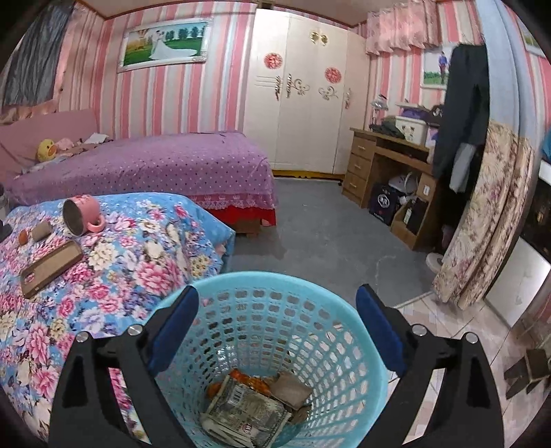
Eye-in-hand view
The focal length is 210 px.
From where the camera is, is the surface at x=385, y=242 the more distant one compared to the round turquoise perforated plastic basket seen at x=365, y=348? yes
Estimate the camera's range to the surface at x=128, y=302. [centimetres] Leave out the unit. 19.5
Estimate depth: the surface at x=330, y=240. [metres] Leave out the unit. 1.356
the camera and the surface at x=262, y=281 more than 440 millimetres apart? no
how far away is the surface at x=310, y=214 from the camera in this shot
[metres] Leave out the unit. 1.679
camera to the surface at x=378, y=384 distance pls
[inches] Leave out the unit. 5.4
